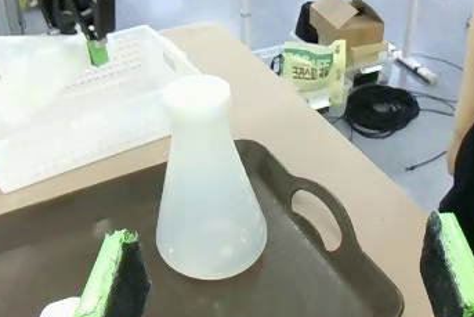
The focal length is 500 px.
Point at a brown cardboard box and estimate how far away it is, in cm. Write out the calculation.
Location: (351, 22)
Edges: (317, 31), (372, 9)
Apparent span = √((372 - 317)² + (31 - 9)²) = 59 px
True span ≈ 26.6 cm
Depth = focal length · true span / apparent span = 500 · 26.6 / 59 = 225.4 cm
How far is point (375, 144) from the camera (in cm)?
202.4
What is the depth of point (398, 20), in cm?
322.8
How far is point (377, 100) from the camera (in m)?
2.169
